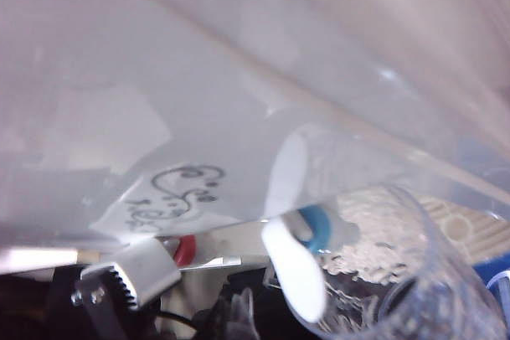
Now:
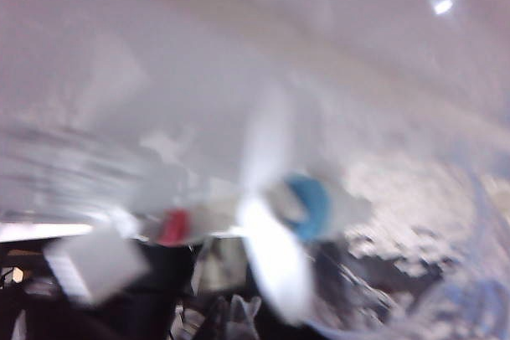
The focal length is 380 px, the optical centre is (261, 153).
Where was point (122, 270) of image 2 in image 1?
[168, 279]
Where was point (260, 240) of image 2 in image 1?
[283, 251]
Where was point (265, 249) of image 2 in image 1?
[288, 257]
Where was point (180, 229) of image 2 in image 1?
[189, 251]
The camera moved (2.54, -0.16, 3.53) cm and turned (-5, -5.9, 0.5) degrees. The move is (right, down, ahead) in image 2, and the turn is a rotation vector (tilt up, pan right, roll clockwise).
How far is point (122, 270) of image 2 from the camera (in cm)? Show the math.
Match in image 1: (168, 279)
Lens distortion: small
With the camera's turn undone = (168, 279) rotated by (5, 5.9, -0.5) degrees = (211, 242)
Disparity in x = 211 - 122 = 89 px
Pixels from centre = 211 - 261 = -50 px
Depth = (focal length * move right - pixels from centre * move ahead) / disparity = (380 * 2.54 - (-50) * 3.53) / 89 = (965.2 - (-176.5)) / 89 = 1141.7 / 89 = 12.8 cm
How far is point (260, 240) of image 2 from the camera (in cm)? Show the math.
Match in image 1: (283, 251)
Lens distortion: small
With the camera's turn undone = (283, 251) rotated by (5, 5.9, -0.5) degrees = (323, 217)
Disparity in x = 323 - 260 = 63 px
Pixels from centre = 323 - 261 = 62 px
Depth = (focal length * move right - pixels from centre * move ahead) / disparity = (380 * 2.54 - 62 * 3.53) / 63 = (965.2 - 218.86) / 63 = 746.34 / 63 = 11.8 cm
